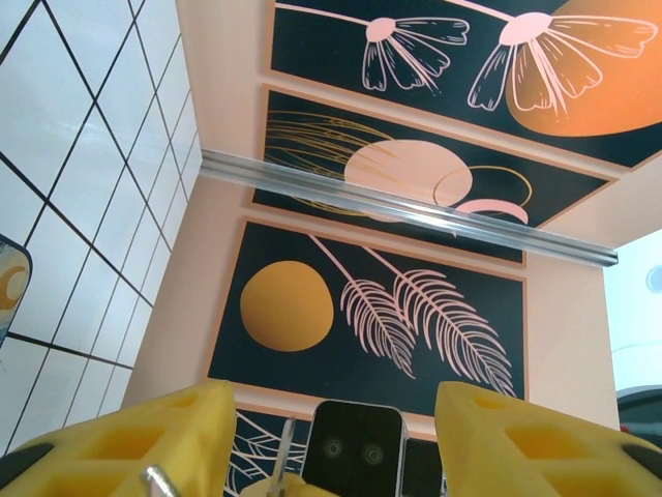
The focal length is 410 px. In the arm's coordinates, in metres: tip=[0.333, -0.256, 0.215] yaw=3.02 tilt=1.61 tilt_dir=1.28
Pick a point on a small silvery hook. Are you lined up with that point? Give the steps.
Small silvery hook: pixel (155, 479)
Spot straight below the gripper: left of the picture
Offset right in the picture ≈ 0.018 m
Offset up in the picture ≈ 0.028 m
Picture right, in the arm's axes = (cos(yaw), sin(yaw)) = (cos(3.02), sin(3.02)) = (-0.993, 0.121)
Picture up, in the arm's axes = (-sin(yaw), cos(yaw)) = (-0.121, -0.993)
Move = offset right · picture right + offset up · picture up = 0.018 · (-0.993, 0.121) + 0.028 · (-0.121, -0.993) = (-0.021, -0.026) m
Goal = tip + move = (0.333, -0.256) + (-0.021, -0.026) = (0.312, -0.282) m
Distance to move = √((-0.021)² + (-0.026)²) = 0.033 m
Lined up (within 0.02 m)? 0.033 ≥ 0.02, so no
